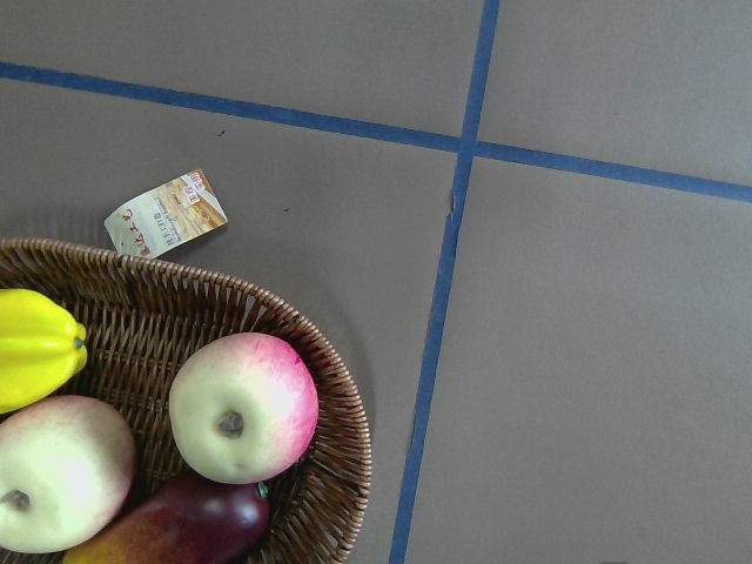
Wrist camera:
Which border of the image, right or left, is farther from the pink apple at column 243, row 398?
Right
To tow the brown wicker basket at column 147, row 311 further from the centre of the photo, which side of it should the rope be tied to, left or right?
Left
